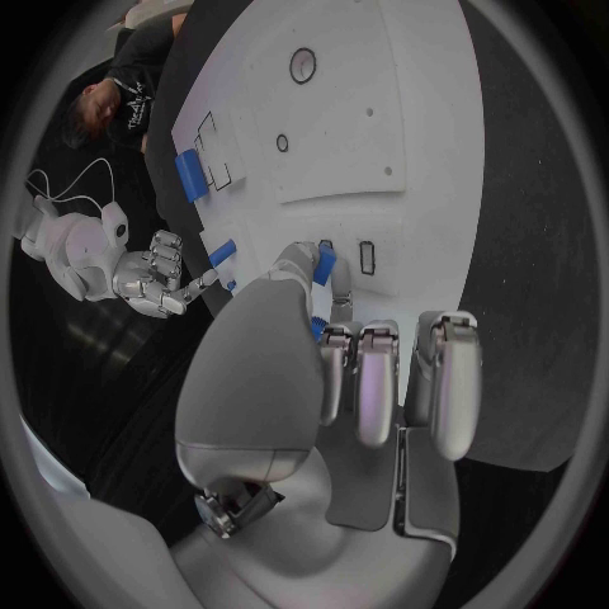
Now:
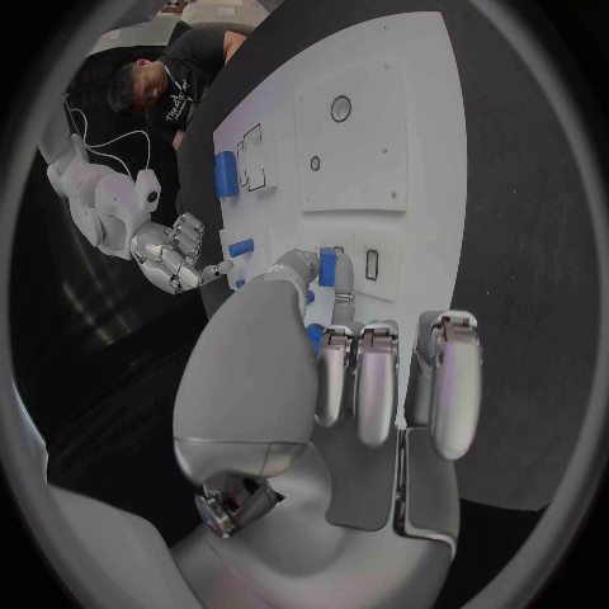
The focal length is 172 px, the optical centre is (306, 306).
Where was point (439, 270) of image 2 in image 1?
[449, 259]
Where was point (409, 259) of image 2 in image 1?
[412, 247]
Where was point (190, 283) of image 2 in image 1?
[176, 310]
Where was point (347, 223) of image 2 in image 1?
[332, 210]
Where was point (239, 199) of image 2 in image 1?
[211, 198]
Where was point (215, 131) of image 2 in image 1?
[172, 129]
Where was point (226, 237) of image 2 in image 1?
[208, 240]
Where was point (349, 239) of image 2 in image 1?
[337, 230]
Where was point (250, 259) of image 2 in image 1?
[236, 260]
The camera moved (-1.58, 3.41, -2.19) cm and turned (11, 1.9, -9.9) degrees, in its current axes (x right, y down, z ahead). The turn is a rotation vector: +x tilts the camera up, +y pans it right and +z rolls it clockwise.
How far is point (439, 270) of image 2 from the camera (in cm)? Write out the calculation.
Same point in image 1: (449, 259)
Lens distortion: too large to triangulate
Depth by eye ≈ 12.1 cm
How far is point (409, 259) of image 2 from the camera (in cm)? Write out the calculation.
Same point in image 1: (412, 247)
Lens distortion: too large to triangulate
Depth by eye ≈ 13.6 cm
